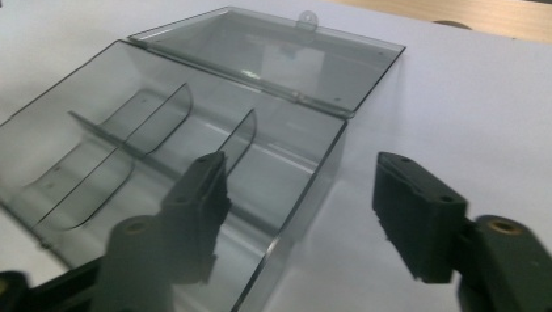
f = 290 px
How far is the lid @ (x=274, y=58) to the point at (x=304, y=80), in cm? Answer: 3.9 cm.
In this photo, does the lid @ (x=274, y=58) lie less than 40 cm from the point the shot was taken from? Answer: Yes.
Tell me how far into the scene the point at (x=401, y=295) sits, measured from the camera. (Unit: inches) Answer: 5.3 in.
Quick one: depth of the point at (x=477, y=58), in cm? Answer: 22.0 cm.
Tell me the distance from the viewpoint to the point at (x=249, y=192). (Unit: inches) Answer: 6.8 in.
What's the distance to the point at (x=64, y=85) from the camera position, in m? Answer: 0.256 m.
